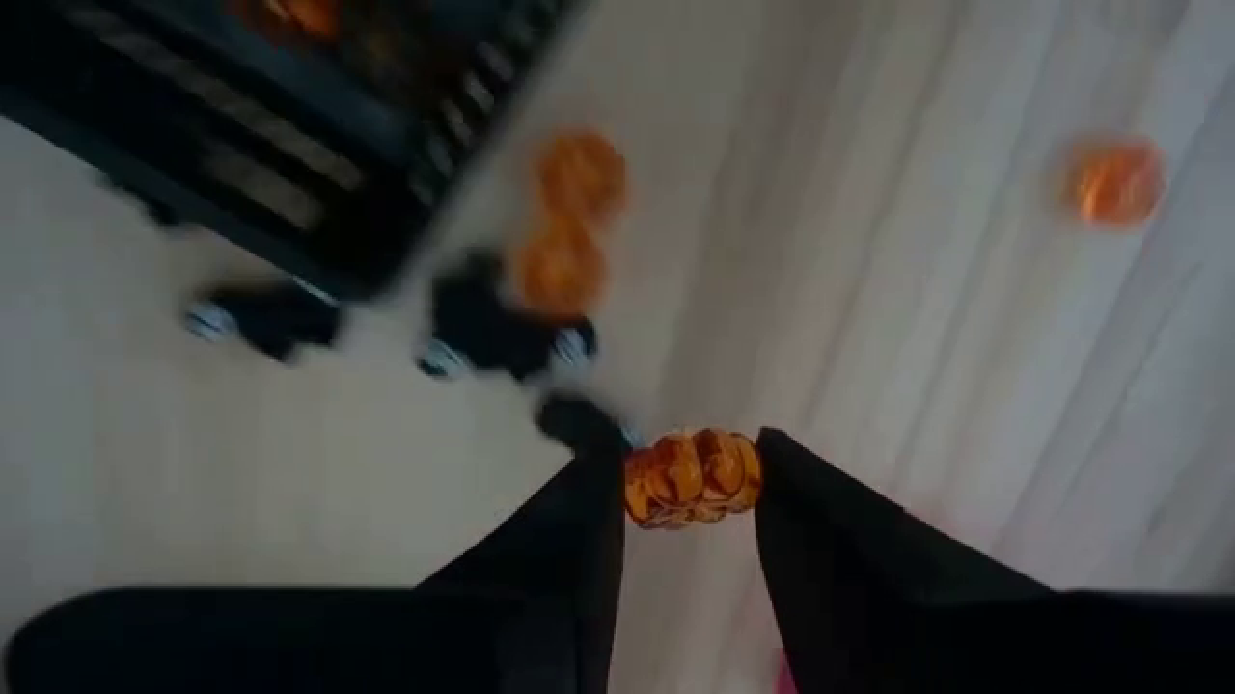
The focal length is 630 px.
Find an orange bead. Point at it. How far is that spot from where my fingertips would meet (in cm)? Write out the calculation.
Where the fingertips would meet: pixel (685, 457), depth ≈ 10.9 cm
Orange bead: pixel (1116, 184), depth ≈ 17.7 cm
Forward = object depth - fingertip depth = 17.7 - 10.9 = 6.8 cm
Right of the fingertips ≈ 13.0 cm
Down from the fingertips ≈ -6.6 cm
Distance = sqrt(forward^2 + right^2 + down^2) = sqrt(6.8^2 + 13.0^2 + (-6.6)^2) = 16.1 cm
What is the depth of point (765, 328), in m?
0.183
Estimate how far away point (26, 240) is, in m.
0.144
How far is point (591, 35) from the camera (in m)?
0.147
